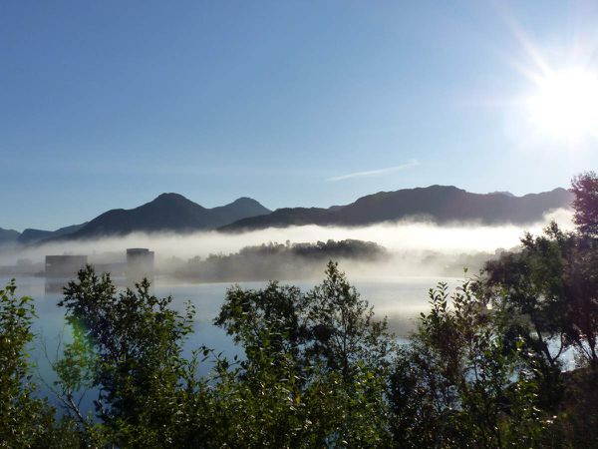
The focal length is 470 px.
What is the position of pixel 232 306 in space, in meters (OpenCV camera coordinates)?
(-1.65, 2.05, 11.67)

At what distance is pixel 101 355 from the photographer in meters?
34.5

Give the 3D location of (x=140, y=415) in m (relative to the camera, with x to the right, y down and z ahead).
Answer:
(-3.68, 4.42, 10.85)

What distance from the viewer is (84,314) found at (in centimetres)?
3381

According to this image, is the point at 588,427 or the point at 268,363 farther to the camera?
the point at 588,427

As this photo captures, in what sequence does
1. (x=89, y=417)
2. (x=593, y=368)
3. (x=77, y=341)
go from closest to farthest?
(x=89, y=417)
(x=77, y=341)
(x=593, y=368)

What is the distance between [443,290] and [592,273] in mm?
37806

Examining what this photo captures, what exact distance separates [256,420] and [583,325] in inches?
1770

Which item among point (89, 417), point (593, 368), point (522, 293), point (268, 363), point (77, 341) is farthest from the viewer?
point (522, 293)

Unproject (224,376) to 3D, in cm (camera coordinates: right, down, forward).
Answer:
(-174, 355, 1095)

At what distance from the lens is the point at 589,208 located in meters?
50.9

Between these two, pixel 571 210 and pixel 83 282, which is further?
pixel 571 210

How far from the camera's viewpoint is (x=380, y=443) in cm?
1262

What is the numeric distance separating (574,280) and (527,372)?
40.1 metres

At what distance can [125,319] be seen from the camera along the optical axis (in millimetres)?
31406

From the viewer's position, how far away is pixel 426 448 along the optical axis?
1905cm

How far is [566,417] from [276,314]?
22.1 m

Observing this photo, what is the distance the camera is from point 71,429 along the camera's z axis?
25516mm

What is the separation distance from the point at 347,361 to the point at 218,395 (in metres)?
30.7

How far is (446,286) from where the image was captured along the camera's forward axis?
13203 mm

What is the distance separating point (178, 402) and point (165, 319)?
3316mm

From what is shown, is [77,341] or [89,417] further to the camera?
[77,341]

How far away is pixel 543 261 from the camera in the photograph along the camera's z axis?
50125 millimetres
